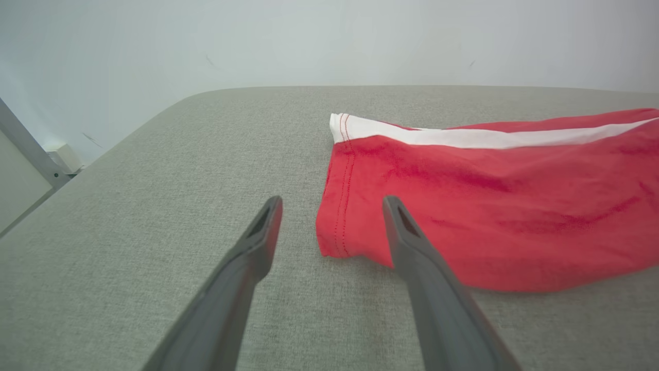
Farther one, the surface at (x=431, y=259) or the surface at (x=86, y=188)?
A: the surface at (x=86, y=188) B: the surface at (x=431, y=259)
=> A
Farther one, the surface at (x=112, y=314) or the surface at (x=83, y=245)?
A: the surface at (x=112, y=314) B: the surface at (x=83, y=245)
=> B
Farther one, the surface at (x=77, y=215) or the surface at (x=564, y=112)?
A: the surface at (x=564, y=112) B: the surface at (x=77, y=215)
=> A
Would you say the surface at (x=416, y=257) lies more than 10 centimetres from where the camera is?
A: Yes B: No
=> B
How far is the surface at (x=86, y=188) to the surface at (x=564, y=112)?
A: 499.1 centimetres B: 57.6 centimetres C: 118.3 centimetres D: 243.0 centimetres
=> B
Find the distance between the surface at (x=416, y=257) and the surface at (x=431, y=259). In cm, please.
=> 0.4 centimetres.
